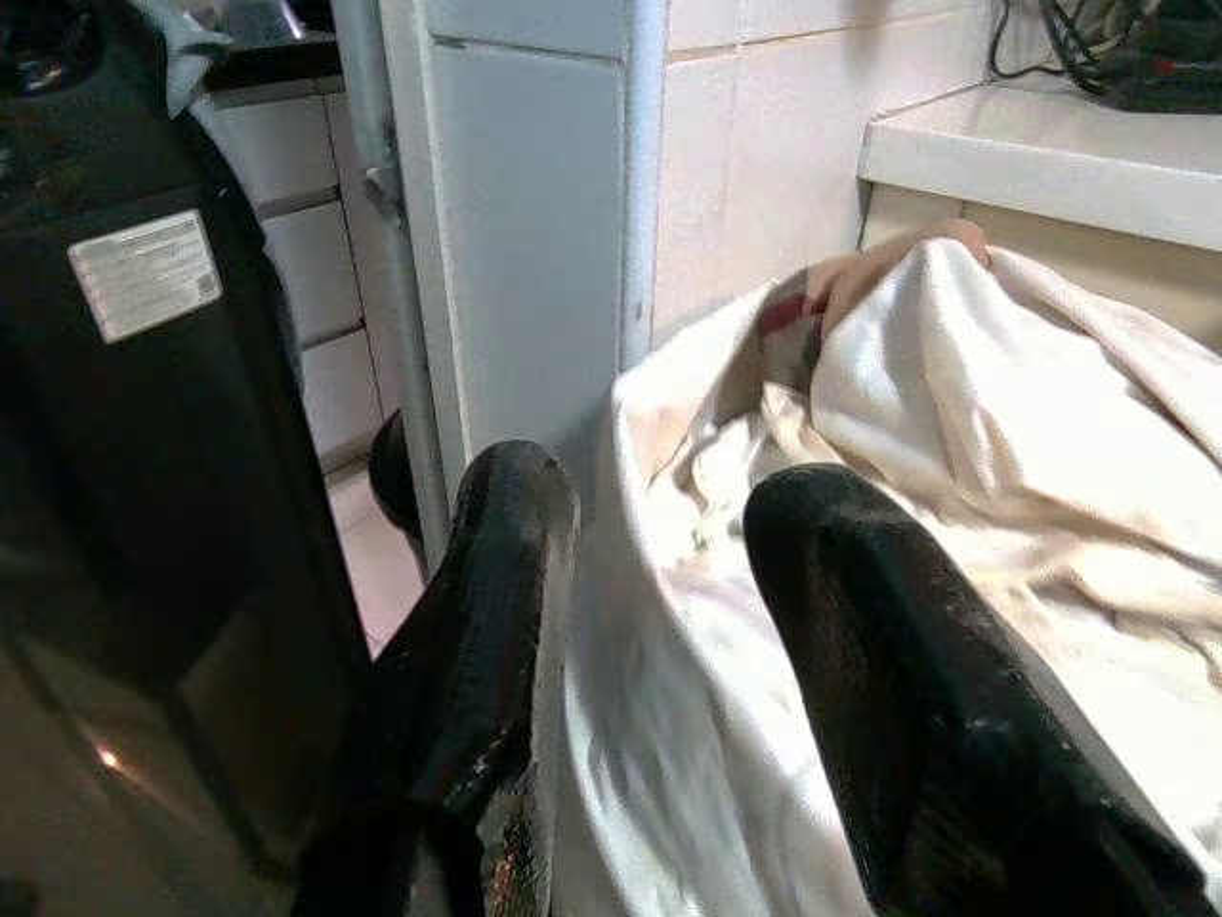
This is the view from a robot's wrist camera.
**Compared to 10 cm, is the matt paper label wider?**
no

